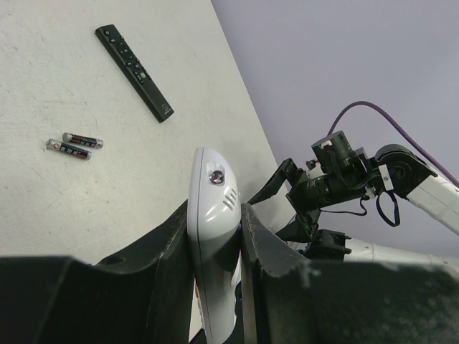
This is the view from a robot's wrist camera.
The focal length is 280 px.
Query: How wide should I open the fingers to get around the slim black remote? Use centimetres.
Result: 2.9 centimetres.
